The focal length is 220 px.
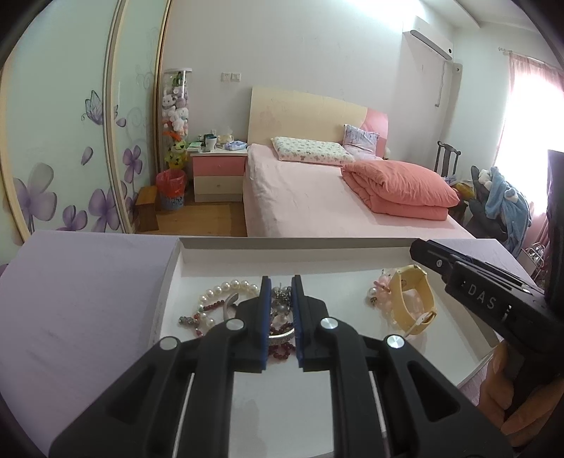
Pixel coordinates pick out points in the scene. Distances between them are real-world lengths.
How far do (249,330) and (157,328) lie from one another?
104mm

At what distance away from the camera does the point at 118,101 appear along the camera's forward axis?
2.829 ft

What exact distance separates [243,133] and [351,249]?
6.262 feet

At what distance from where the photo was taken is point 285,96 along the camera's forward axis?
1689mm

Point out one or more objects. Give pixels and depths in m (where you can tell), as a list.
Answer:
- window (529, 116)
- yellow watch (414, 303): 0.205 m
- small metallic trinket (281, 294)

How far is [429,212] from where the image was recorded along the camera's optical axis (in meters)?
1.115

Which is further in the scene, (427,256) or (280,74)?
(280,74)

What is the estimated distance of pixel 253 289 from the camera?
0.655 feet

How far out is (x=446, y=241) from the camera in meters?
0.354

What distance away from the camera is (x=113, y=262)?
0.203 m

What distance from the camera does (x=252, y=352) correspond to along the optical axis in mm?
64

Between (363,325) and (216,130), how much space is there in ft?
6.624

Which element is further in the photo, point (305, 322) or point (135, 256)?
point (135, 256)

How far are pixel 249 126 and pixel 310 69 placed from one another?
825 mm

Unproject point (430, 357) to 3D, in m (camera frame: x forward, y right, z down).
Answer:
(0.150, 0.150, 0.128)

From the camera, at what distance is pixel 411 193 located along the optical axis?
40.32 inches

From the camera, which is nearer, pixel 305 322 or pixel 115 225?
pixel 305 322

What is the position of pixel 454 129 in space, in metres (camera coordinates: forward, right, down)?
(1.968, 2.339, -1.357)
